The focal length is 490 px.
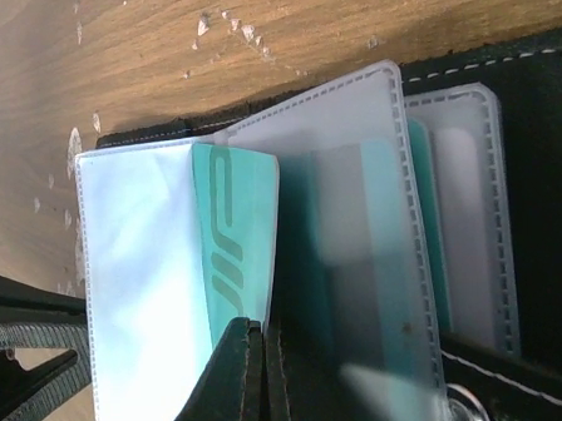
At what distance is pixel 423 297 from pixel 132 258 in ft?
0.318

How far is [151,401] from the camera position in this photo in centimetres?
14.8

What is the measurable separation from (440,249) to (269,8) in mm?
67

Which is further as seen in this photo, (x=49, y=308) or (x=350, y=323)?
(x=49, y=308)

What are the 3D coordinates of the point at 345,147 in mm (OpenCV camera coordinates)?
(10, -10, 77)

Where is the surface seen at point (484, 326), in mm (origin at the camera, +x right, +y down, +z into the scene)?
(29, 16, 72)

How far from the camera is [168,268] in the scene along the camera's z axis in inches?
5.38

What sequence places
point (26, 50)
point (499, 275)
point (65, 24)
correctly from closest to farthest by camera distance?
point (499, 275) < point (65, 24) < point (26, 50)

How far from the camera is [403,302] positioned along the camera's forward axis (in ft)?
0.238

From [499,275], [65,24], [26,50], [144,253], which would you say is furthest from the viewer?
[26,50]

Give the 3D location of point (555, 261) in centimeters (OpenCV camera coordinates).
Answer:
(3.8, 0.7, 6.9)

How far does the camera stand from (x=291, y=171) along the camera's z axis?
90mm

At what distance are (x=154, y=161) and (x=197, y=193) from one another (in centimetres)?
2.0

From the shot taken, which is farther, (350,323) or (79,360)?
(79,360)

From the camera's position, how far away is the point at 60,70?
0.696 feet

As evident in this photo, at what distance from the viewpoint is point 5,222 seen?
13.16 inches

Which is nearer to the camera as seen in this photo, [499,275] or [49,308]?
[499,275]

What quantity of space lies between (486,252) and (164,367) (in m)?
0.103

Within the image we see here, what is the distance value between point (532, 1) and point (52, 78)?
0.700ft

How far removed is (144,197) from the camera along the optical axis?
0.139 metres

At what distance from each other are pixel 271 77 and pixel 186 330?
0.073m

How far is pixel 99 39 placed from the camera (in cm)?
17.6

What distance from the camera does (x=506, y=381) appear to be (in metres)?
0.067
